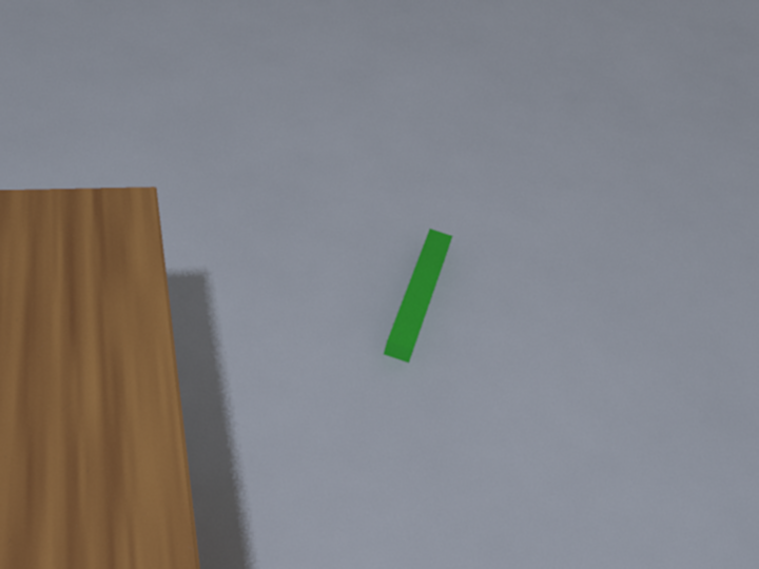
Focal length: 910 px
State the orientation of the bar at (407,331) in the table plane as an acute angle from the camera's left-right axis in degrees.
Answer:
about 74°
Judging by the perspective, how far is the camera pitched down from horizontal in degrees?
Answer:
about 45°
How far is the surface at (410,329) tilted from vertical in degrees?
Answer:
about 90°
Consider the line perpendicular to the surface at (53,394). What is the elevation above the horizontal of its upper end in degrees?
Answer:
about 90°
